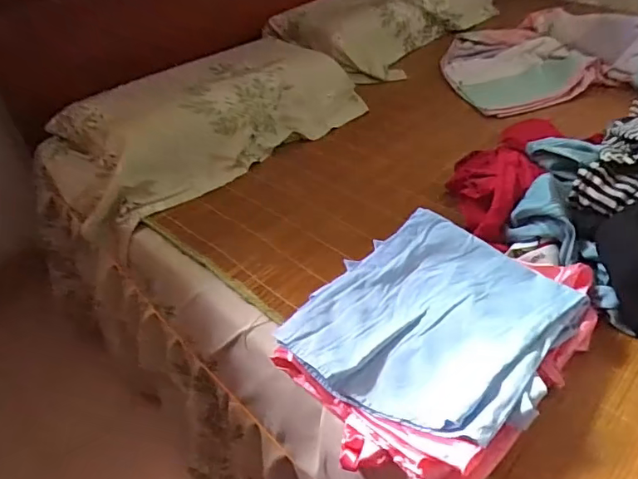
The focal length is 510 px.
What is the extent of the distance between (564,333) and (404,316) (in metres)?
0.17

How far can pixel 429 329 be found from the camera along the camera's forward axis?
1.807 ft

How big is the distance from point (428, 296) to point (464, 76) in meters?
0.73

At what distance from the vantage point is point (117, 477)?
132.3 cm

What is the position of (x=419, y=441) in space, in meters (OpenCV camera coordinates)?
(0.090, 0.182, 0.459)

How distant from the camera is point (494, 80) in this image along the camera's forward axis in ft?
3.66

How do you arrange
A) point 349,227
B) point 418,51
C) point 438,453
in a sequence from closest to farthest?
point 438,453
point 349,227
point 418,51

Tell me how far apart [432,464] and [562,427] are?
13.7cm

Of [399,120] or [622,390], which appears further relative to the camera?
[399,120]

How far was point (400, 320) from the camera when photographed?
22.49 inches

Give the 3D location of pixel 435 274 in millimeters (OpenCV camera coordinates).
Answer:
(141, 42, 613)

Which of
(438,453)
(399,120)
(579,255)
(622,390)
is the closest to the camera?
(438,453)

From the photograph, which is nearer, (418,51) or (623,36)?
(623,36)

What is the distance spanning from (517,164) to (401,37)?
69.8cm

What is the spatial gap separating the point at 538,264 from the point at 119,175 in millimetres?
670

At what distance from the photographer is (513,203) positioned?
2.273 feet

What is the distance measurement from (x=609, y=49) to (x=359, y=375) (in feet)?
3.23

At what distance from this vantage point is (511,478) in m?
0.45

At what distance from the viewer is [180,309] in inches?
29.44

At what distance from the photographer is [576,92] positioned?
3.482 ft

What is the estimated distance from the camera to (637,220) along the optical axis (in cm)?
58.7

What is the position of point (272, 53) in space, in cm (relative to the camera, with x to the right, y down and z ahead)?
(-10.7, -43.1, 118.0)

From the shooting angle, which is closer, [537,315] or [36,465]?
[537,315]
